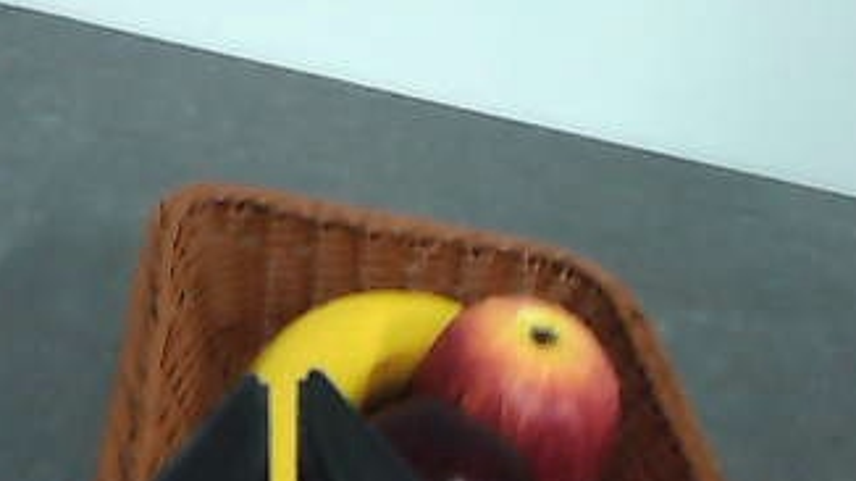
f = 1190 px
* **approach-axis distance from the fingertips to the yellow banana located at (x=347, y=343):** 26.2 cm
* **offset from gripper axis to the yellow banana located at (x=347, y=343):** 2.1 cm to the right, 15.0 cm down
